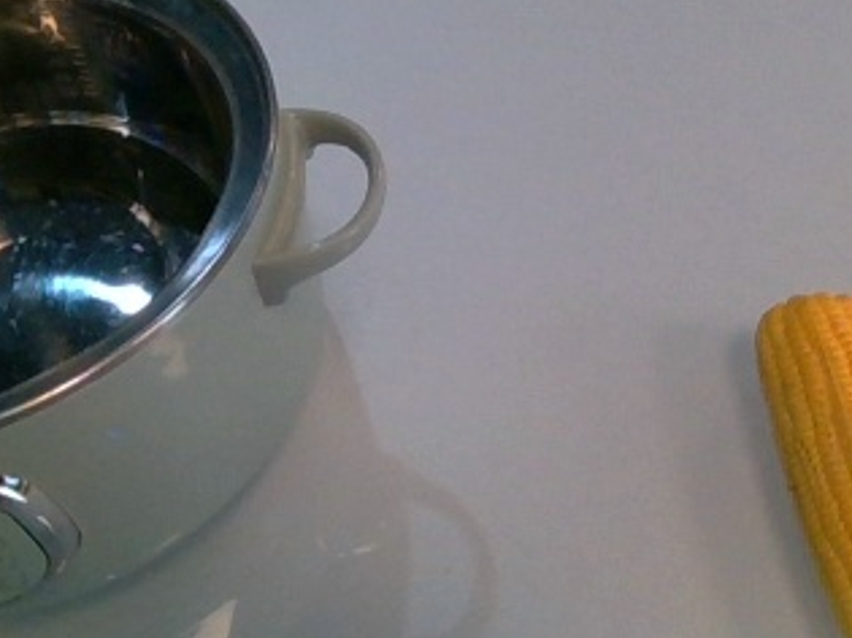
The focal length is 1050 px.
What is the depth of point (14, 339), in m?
0.422
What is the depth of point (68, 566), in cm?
34.7
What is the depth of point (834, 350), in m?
0.421
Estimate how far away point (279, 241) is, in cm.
35.9
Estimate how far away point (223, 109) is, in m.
0.398
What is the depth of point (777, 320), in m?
0.438
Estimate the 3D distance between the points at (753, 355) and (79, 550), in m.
0.276
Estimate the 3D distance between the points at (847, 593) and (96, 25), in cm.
37.3
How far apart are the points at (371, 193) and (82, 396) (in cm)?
11.8
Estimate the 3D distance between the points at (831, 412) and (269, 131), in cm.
23.8
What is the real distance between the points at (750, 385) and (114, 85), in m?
0.298
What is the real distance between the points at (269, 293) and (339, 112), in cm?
7.6
